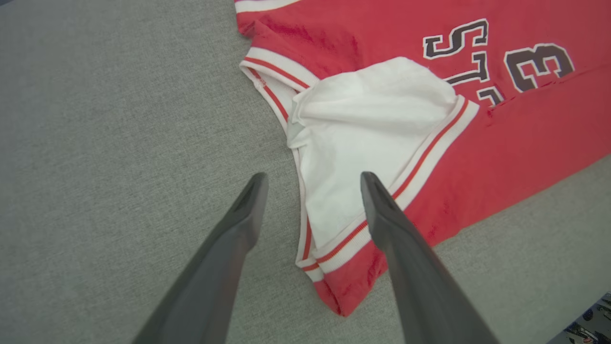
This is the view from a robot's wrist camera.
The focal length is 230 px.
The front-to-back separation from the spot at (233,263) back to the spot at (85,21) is 5 inches.
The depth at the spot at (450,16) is 8 inches.
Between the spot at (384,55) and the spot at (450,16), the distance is 3 inches.
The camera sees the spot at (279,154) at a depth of 7 inches.
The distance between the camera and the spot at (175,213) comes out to 6 inches.
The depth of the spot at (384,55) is 8 inches.
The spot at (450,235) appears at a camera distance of 7 inches.
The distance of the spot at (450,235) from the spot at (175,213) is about 8 inches.
